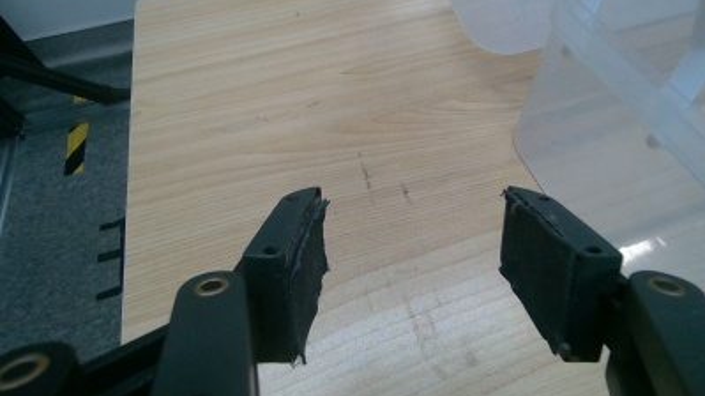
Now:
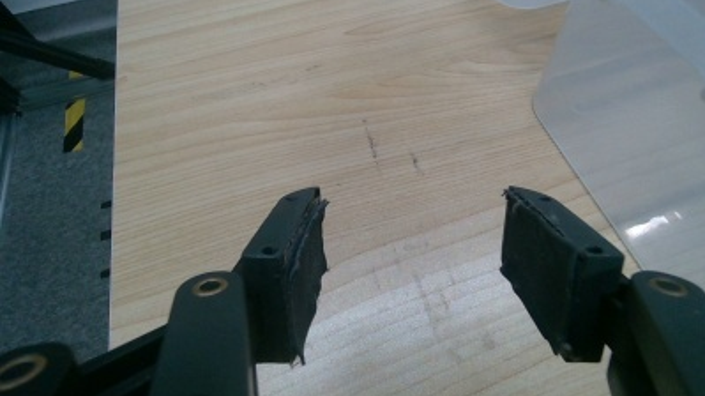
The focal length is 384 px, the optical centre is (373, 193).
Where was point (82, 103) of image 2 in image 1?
[85, 127]
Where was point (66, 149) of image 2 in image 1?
[67, 172]
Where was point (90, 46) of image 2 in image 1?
[96, 72]
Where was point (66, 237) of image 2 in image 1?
[63, 259]
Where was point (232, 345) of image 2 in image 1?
on the gripper
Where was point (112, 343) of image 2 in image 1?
hidden
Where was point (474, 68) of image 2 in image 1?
[460, 106]
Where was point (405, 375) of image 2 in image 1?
[395, 390]
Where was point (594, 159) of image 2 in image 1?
[567, 192]
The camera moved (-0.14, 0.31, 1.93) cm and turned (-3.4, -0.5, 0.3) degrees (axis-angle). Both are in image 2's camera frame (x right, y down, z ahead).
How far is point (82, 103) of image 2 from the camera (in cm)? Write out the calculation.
In image 1: (85, 127)
Lens distortion: small
Without the rotation = (85, 127) rotated by (3.4, 0.5, -0.3) degrees = (86, 105)
Disparity in x = 86 - 82 = 4 px, too small to triangulate
Depth ≈ 105.1 cm
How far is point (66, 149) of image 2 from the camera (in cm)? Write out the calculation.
In image 1: (67, 172)
Lens distortion: small
Without the rotation = (67, 172) rotated by (3.4, 0.5, -0.3) degrees = (71, 151)
Disparity in x = 71 - 66 = 5 px, too small to triangulate
Depth ≈ 97.8 cm
